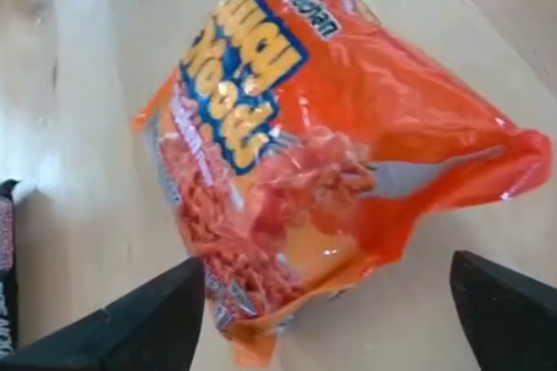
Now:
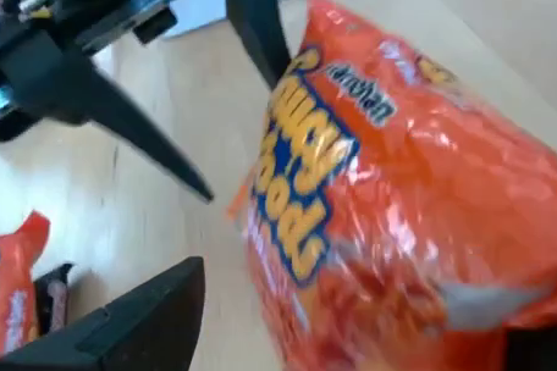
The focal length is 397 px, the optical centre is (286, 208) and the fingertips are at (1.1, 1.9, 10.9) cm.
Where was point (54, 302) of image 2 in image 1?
[0, 216]
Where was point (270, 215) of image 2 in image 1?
[213, 115]
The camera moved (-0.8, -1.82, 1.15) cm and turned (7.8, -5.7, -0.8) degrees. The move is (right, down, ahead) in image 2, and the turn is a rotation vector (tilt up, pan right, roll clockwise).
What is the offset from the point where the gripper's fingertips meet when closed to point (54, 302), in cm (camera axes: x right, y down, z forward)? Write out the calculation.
Same point in image 1: (0, 216)
Lens distortion: small
Without the rotation = (0, 216) rotated by (-7.8, 5.7, 0.8) degrees = (53, 265)
Disparity in y = 265 - 302 = -37 px
Pixels from centre = 265 - 208 = 57 px
Depth = (focal length · move down - pixels from centre · move ahead) / disparity = (397 · (-1.82) - 57 · 1.15) / (-37) = (-722.54 - 65.55) / (-37) = -788.09 / (-37) = 21.3 cm
Right of the camera ≈ -12.6 cm
Down from the camera ≈ 5.1 cm
From the fingertips = (right, down, depth) - fingertips = (-12.6, 5.1, 21.3) - (1.1, 1.9, 10.9) = (-13.7, 3.2, 10.4) cm
Between the fingers? no
